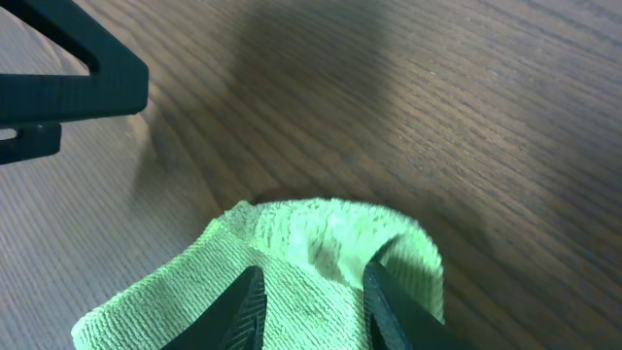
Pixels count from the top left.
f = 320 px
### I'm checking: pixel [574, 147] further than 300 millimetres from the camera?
no

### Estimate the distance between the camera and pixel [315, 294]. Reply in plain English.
Pixel [315, 294] sits 136 millimetres from the camera.

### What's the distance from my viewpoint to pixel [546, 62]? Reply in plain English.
The distance between the camera and pixel [546, 62] comes out to 164 millimetres.

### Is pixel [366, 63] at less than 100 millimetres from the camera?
no

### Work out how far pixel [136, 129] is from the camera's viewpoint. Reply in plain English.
The scene depth at pixel [136, 129] is 207 millimetres.

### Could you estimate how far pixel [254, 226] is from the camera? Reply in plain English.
The distance from the camera to pixel [254, 226] is 147 millimetres.

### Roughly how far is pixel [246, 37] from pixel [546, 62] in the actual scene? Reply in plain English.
Straight-line distance, pixel [246, 37] to pixel [546, 62]: 179 millimetres.

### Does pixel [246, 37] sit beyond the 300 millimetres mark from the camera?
no

